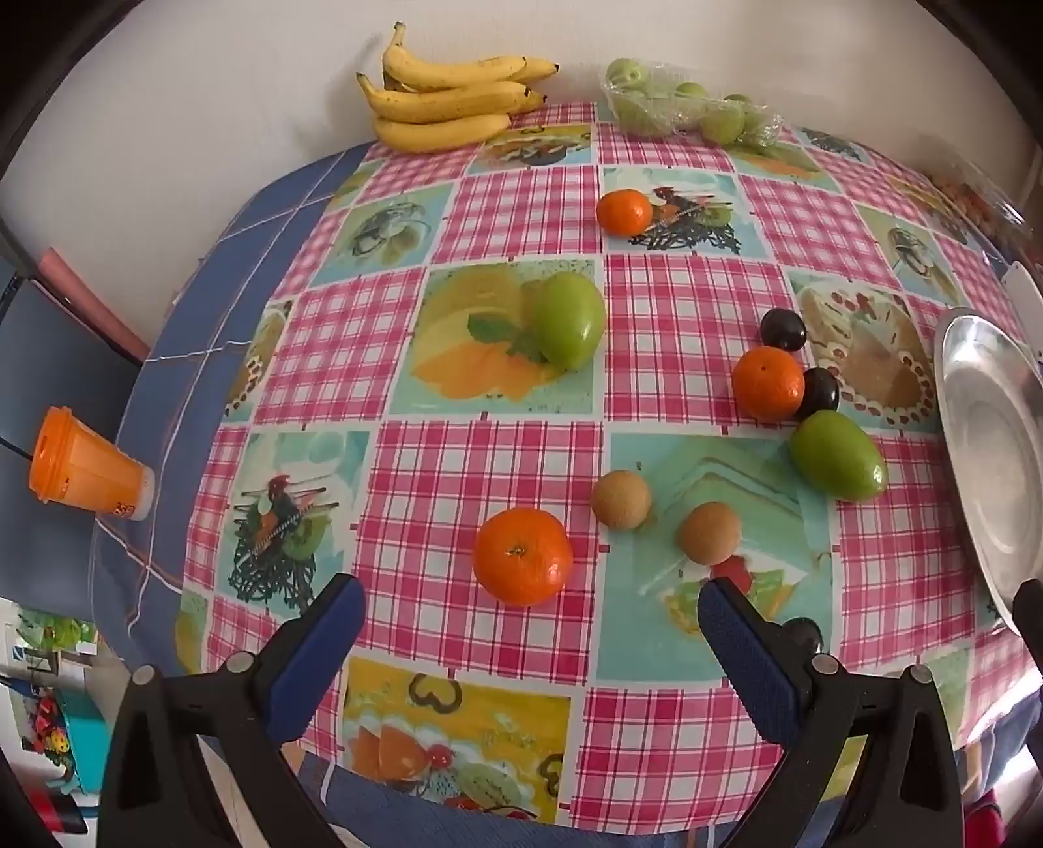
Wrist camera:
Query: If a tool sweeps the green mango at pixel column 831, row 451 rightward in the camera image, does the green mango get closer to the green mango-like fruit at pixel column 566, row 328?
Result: no
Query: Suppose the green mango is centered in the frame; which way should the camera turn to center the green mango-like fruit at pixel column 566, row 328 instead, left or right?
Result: left
